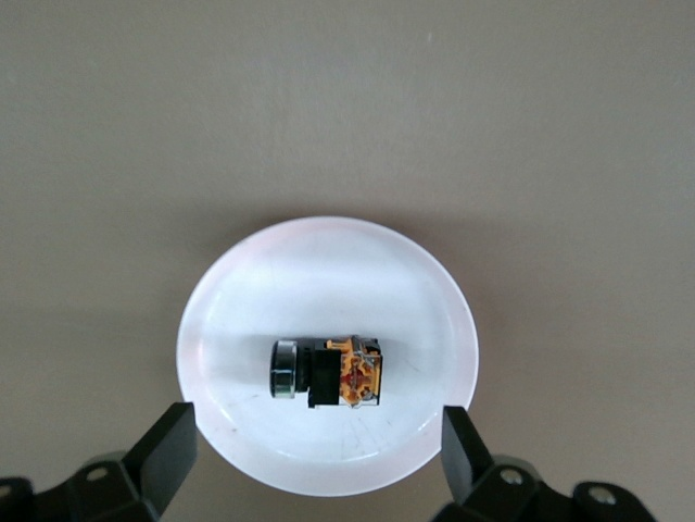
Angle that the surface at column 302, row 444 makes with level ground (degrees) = 11
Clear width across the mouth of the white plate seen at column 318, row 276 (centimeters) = 17.5
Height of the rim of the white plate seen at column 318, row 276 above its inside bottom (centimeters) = 1.5
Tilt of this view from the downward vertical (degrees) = 11
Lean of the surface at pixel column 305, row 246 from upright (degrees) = 75
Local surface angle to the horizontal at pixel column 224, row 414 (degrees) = 27
